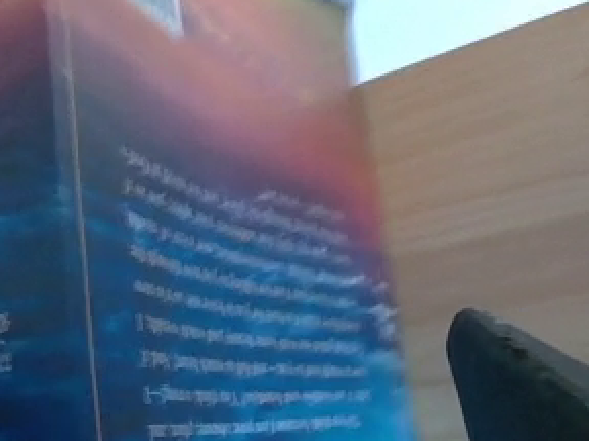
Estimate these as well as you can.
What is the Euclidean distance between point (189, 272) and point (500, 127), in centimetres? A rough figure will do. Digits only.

13

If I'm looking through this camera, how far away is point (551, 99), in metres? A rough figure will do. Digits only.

0.23

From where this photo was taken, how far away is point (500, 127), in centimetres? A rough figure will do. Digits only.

24

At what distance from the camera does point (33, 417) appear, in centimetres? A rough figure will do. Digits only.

11

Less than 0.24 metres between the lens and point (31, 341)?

yes

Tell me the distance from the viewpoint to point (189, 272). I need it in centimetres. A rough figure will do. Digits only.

15

